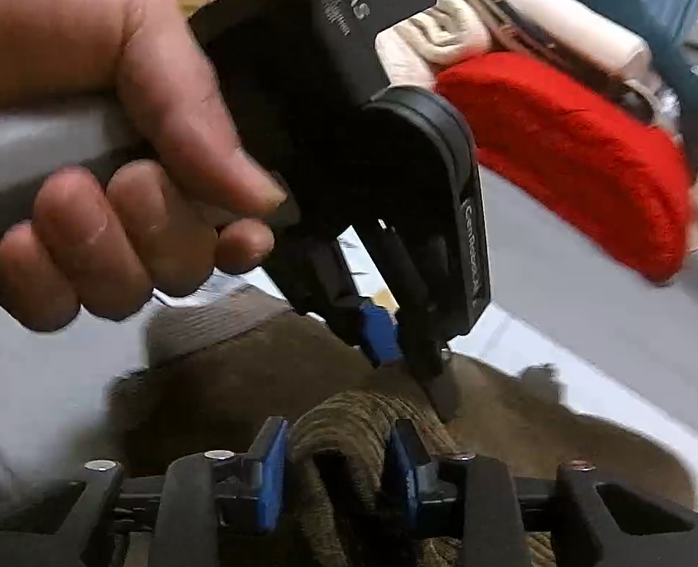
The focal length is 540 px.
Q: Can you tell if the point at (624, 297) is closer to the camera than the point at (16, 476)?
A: No.
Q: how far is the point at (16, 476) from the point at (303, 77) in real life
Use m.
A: 0.282 m.
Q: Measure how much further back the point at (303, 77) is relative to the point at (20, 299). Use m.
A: 0.025 m.
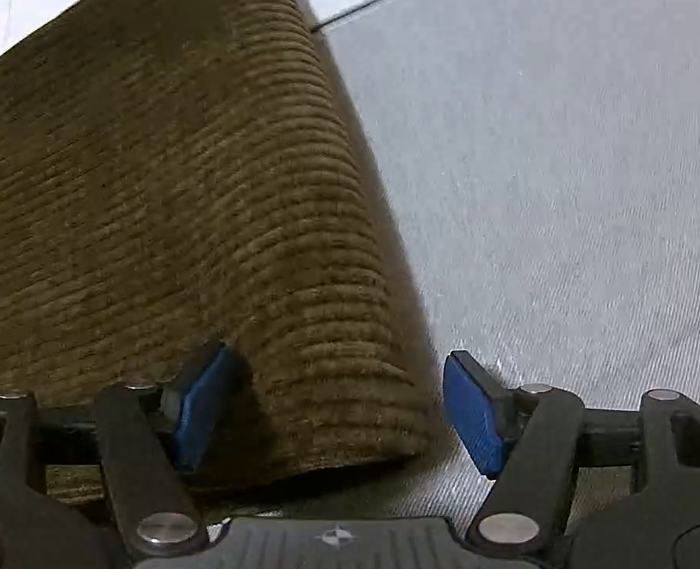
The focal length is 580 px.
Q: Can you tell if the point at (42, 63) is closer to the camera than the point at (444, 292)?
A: No.
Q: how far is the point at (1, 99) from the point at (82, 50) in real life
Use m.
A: 0.055 m.
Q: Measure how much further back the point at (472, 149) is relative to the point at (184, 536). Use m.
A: 0.163 m.
